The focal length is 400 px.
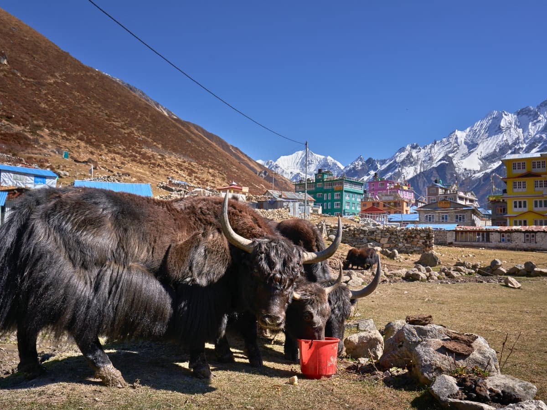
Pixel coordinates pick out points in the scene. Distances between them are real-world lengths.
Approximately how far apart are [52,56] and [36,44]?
269cm

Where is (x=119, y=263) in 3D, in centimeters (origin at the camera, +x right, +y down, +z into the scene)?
(-125, 47, 334)

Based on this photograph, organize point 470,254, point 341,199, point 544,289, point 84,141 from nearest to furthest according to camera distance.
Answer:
point 544,289 → point 470,254 → point 84,141 → point 341,199

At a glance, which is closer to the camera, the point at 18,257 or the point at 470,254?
the point at 18,257

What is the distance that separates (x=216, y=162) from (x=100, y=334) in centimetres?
5777

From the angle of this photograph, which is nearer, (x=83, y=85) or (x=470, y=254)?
(x=470, y=254)

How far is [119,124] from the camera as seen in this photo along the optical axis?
5010cm

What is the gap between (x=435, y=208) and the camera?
2222 inches

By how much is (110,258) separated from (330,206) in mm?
72002

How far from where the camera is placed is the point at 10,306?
3.16 meters

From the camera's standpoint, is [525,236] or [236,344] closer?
[236,344]

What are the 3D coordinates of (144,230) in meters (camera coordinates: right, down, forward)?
(-1.13, 0.22, 3.58)

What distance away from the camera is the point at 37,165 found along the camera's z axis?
99.7 feet

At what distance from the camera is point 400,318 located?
20.9ft

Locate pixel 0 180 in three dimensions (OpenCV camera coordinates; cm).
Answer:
(-1645, -147, 2490)

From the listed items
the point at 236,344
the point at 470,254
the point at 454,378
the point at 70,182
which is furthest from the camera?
the point at 70,182

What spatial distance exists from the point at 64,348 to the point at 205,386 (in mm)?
1981

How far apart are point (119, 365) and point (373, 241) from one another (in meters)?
17.9

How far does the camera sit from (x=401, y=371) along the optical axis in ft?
11.9

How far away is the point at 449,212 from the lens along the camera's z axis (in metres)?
50.4

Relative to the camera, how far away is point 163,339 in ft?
11.8

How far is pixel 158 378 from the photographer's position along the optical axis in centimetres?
347

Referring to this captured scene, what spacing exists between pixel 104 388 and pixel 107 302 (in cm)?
65
